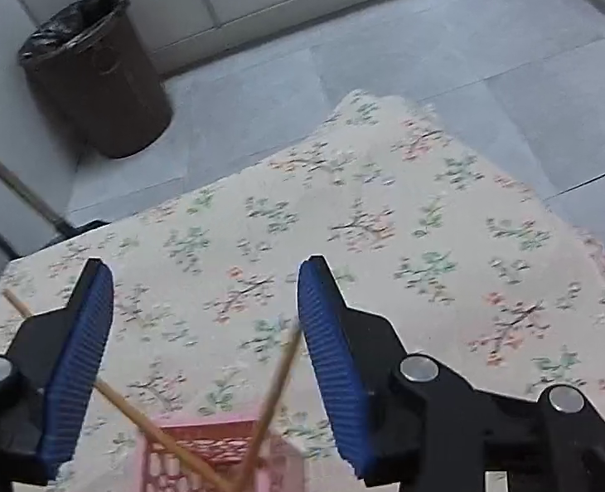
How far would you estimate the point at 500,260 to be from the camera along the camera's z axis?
0.370m

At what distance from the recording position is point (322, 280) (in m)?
0.112

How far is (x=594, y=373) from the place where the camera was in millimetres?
304

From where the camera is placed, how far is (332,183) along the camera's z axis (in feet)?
1.501

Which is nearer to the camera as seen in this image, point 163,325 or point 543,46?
point 163,325

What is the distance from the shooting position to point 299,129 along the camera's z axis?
952mm

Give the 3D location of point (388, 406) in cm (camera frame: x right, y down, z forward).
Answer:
(1.4, 2.6, 7.9)

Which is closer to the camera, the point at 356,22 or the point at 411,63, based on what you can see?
the point at 411,63

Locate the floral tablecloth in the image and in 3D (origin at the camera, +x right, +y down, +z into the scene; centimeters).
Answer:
(423, 246), at (9.6, 0.3, 40.0)

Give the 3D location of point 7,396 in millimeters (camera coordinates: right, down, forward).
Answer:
(-46, 27, 71)

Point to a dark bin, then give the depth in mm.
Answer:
(104, 72), 883 mm

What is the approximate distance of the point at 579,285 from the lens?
0.343m

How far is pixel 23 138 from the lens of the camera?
0.890 m

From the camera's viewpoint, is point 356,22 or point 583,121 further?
point 356,22

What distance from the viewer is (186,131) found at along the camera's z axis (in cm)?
104.2

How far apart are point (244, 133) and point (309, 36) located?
1.068 ft

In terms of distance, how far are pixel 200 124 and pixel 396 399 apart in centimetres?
102.6

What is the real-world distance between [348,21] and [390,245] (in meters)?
0.862

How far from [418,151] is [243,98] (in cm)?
68.3
